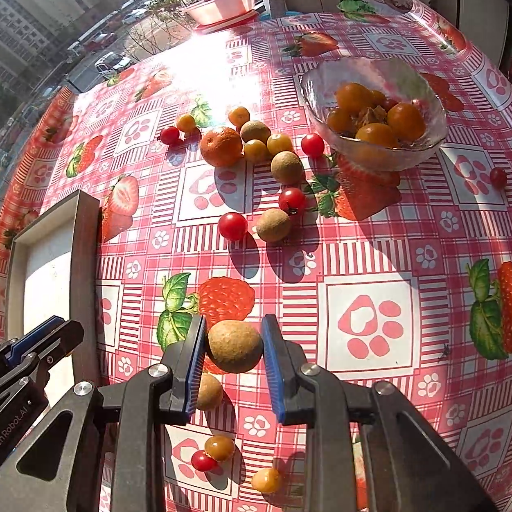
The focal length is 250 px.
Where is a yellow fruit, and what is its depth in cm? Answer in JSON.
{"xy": [185, 125], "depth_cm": 24.7}
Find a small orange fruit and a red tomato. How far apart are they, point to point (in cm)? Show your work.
Small orange fruit: pixel (405, 121), depth ≈ 14.5 cm
Red tomato: pixel (233, 224), depth ≈ 18.7 cm
Offset across the image ≈ 16.4 cm
Depth offset = 18.7 - 14.5 = 4.2 cm
Distance = sqrt(offset across the image^2 + depth offset^2) = sqrt(16.4^2 + 4.2^2) = 16.9 cm
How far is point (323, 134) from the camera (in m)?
0.17
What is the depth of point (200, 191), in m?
0.23
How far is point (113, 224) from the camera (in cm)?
25.9
